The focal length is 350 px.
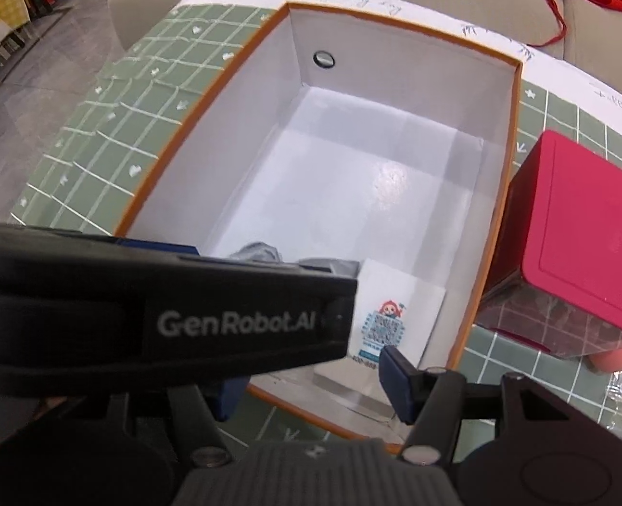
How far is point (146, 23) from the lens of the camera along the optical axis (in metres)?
0.668

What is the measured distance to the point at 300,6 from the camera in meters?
0.269

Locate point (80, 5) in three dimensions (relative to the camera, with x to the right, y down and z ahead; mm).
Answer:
(-1379, -1499, 1433)

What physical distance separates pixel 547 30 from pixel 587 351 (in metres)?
0.527

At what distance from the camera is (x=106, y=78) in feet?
1.444

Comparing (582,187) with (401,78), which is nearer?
(582,187)

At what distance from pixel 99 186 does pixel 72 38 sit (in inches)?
65.35

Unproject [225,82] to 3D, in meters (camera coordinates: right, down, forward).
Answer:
(-0.065, -0.131, 0.250)

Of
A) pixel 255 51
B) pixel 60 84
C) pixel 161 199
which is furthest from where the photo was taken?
pixel 60 84

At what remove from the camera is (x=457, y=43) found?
24.1 centimetres

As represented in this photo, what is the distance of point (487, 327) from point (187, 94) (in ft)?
1.348

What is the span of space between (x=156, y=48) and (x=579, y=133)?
59.2cm

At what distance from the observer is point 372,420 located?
0.246m

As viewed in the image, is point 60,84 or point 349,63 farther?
point 60,84

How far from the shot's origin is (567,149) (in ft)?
0.627

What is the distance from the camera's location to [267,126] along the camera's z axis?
0.342m

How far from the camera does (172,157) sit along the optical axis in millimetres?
231

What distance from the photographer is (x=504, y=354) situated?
0.862 feet

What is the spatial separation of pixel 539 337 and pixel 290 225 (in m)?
0.230

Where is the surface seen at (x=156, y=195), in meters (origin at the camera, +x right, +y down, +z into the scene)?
(-0.106, -0.040, 0.230)

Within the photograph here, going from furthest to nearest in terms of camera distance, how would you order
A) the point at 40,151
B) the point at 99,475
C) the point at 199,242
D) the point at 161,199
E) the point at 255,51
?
the point at 40,151 > the point at 199,242 > the point at 255,51 > the point at 161,199 > the point at 99,475

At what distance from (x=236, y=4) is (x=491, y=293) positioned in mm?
545

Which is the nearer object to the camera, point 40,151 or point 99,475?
point 99,475
